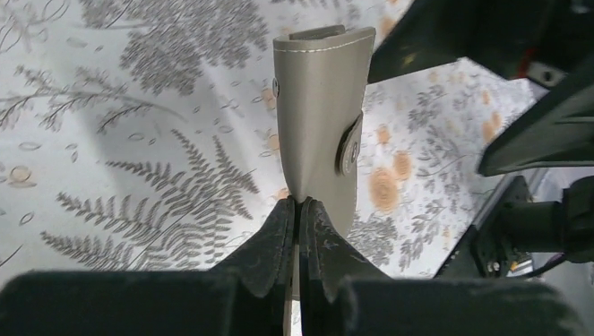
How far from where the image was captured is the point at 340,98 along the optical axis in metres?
0.14

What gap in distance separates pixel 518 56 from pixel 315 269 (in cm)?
20.0

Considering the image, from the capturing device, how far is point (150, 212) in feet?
0.73

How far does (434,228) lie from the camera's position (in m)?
0.41

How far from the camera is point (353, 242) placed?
0.32 m

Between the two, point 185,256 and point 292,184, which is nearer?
point 292,184

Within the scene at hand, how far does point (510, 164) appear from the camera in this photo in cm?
15.8

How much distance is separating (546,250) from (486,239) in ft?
0.24

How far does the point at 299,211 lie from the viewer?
130mm

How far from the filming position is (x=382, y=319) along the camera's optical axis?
0.03 m

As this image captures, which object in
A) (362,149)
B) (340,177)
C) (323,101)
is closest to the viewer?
(323,101)

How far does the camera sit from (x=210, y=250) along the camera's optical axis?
0.24 m

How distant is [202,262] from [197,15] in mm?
164

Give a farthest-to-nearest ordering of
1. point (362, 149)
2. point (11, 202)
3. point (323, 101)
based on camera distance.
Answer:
1. point (362, 149)
2. point (11, 202)
3. point (323, 101)

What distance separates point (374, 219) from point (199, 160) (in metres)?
0.17

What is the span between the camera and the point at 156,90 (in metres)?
0.24

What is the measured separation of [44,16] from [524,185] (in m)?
0.60

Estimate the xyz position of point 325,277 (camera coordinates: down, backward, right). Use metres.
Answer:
(0.021, -0.075, 0.006)

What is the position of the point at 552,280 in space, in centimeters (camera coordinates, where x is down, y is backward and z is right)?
(17.3, -58.5, 39.6)

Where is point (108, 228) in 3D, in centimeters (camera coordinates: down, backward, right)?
(3.2, -20.7, -10.0)

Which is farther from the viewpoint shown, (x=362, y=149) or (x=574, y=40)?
(x=362, y=149)

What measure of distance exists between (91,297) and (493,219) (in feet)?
1.70

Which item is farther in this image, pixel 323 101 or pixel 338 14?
pixel 338 14
